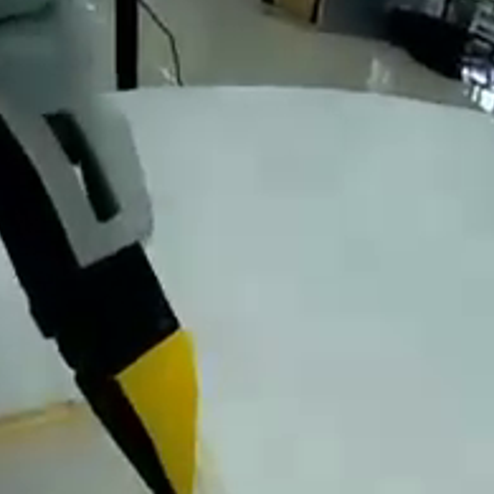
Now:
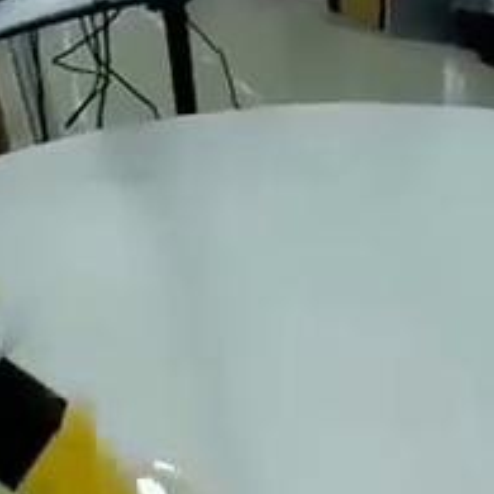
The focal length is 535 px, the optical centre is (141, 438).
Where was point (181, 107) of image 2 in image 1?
[122, 82]
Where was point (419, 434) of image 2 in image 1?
[392, 391]
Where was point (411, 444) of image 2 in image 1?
[386, 401]
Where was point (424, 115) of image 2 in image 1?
[370, 103]
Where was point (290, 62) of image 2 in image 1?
[218, 49]
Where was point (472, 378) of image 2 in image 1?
[434, 343]
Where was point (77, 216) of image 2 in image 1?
hidden
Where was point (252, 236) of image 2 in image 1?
[216, 205]
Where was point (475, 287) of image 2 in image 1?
[429, 262]
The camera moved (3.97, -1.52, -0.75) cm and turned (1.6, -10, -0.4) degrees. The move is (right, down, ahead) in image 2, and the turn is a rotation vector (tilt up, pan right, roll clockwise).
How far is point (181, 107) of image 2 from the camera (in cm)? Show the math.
Same point in image 1: (122, 82)
Lens distortion: too large to triangulate
Depth ≈ 74.0 cm
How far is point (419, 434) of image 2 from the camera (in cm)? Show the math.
Same point in image 1: (392, 391)
Lens distortion: too large to triangulate
Depth ≈ 25.3 cm
